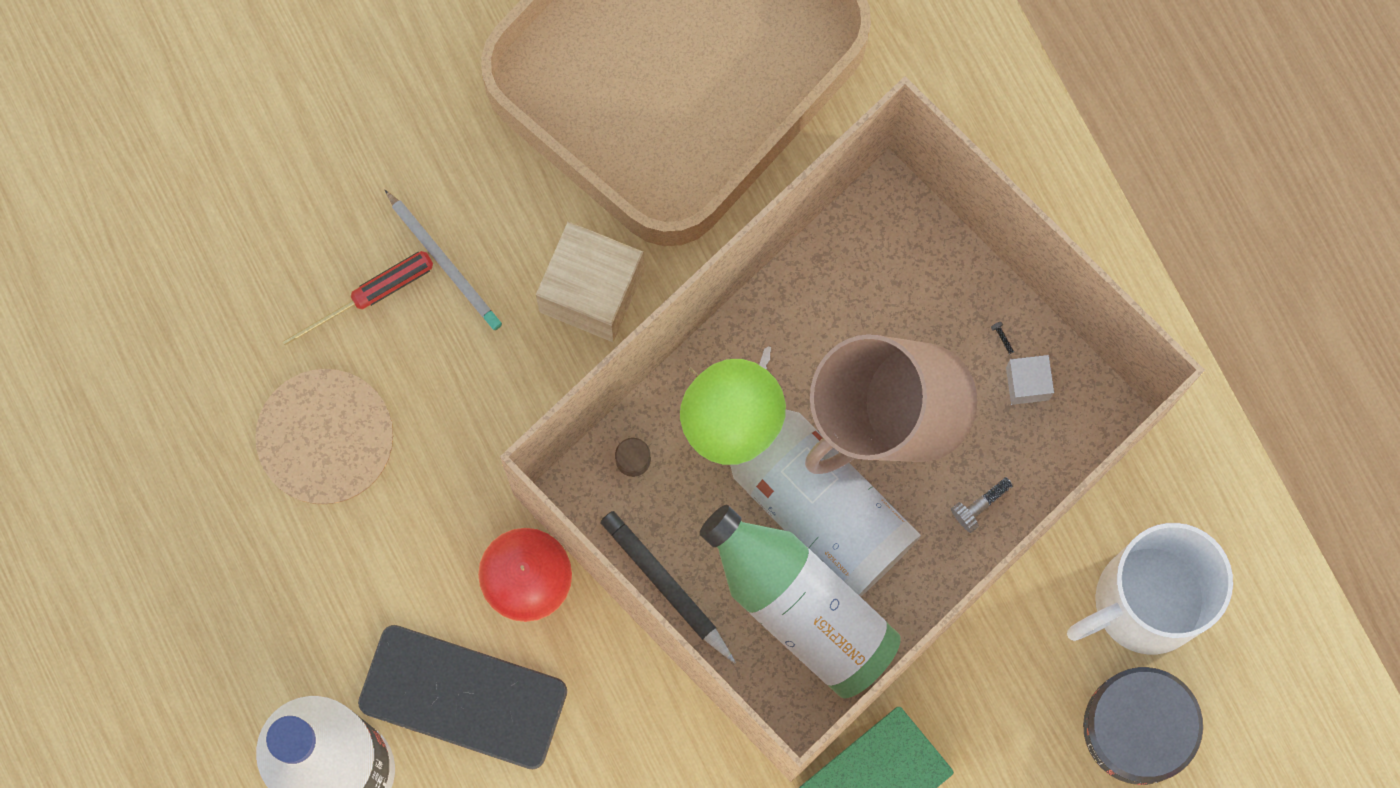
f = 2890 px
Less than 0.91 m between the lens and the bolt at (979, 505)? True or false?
False.
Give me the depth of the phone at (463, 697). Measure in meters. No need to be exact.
~2.1 m.
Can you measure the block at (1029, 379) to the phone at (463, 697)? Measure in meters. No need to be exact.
~0.5 m.
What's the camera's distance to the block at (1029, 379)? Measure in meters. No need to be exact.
~2.2 m.
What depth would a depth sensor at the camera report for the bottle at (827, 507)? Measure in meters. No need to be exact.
~2.1 m.
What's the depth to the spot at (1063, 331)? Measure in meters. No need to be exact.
~2.2 m.
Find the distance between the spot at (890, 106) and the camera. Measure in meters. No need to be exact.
~2.1 m.
